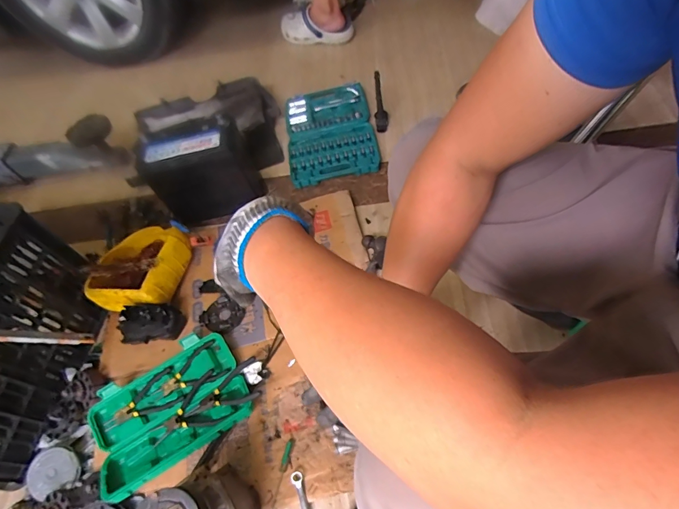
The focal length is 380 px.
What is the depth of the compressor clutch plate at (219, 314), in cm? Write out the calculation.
Endpoints: (233, 300), (210, 331)
Real span ≈ 8.5 cm
Span in the image = sqrt((233 - 210)^2 + (331 - 300)^2) = 39 px
Distance = focal length * real span / span in the image = 380 * 8.5 / 39 = 82.8 cm
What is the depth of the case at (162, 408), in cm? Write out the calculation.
Endpoints: (101, 498), (257, 393)
Real span ≈ 36.4 cm
Span in the image = sqrt((257 - 101)^2 + (498 - 393)^2) = 188 px
Distance = focal length * real span / span in the image = 380 * 36.4 / 188 = 73.6 cm
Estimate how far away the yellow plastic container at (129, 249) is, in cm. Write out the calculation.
Endpoints: (87, 277), (183, 277)
Real span ≈ 22.3 cm
Span in the image = 183 - 87 = 96 px
Distance = focal length * real span / span in the image = 380 * 22.3 / 96 = 88.3 cm
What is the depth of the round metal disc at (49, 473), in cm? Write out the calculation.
Endpoints: (25, 487), (77, 456)
Real span ≈ 11.4 cm
Span in the image = sqrt((77 - 25)^2 + (487 - 456)^2) = 61 px
Distance = focal length * real span / span in the image = 380 * 11.4 / 61 = 71.0 cm
